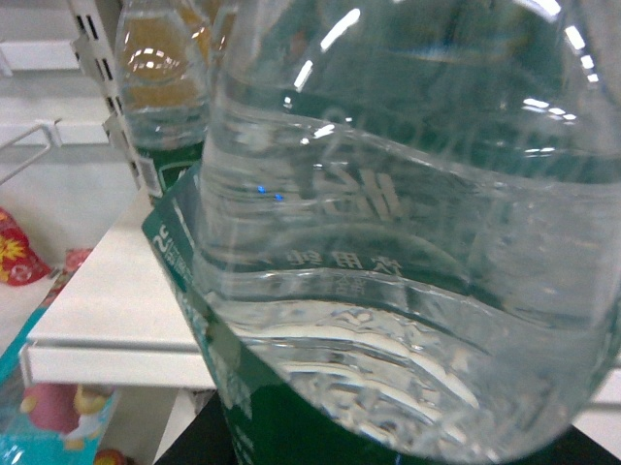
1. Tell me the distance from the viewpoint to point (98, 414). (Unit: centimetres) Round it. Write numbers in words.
Forty-five centimetres
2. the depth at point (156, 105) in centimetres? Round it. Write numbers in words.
Twenty-six centimetres
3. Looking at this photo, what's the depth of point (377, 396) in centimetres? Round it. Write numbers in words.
Nine centimetres
